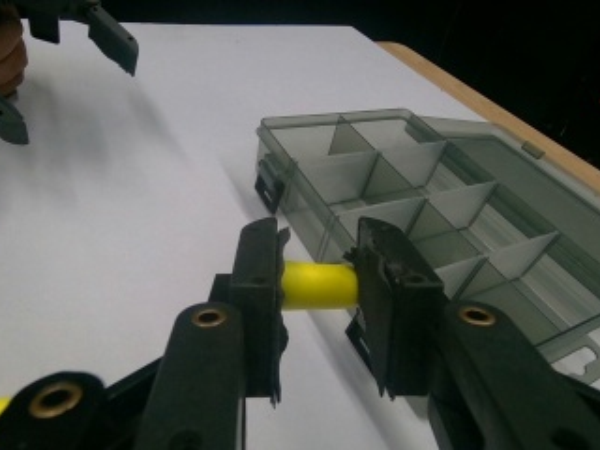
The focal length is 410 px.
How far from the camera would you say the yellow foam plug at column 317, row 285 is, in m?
About 0.090 m.
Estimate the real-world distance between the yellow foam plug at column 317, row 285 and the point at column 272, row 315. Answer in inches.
About 0.8 in.
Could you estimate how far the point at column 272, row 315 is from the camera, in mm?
About 72 mm.
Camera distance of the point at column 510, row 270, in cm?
About 24.8 cm.
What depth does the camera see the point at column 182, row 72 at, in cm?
About 39.3 cm.
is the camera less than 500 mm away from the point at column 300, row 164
Yes.
